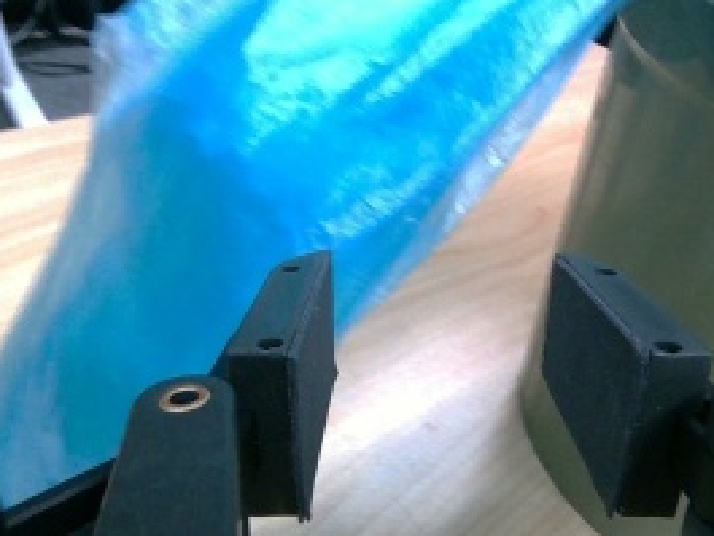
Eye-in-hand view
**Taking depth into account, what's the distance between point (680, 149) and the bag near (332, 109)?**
0.093m

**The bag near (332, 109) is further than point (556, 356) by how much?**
0.047m

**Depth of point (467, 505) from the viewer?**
0.232m

